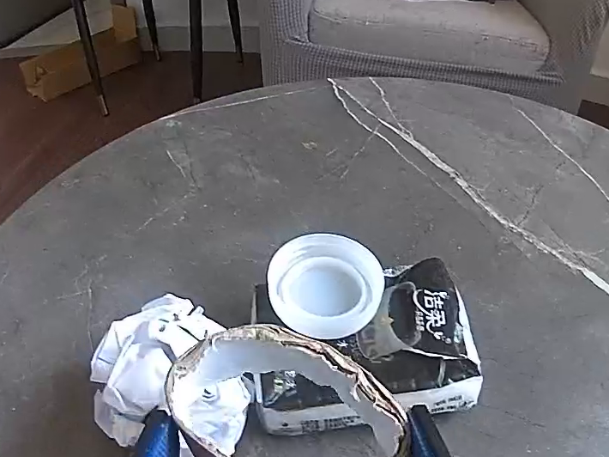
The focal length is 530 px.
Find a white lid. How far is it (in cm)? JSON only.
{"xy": [326, 286], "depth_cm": 18.6}
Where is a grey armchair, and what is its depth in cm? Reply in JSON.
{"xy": [425, 33], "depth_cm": 89.5}
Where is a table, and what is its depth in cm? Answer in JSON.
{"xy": [546, 388], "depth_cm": 17.9}
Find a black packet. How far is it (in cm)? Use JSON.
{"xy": [419, 337], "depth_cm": 16.9}
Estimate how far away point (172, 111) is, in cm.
139.6
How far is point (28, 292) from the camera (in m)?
0.220
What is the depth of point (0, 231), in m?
0.252
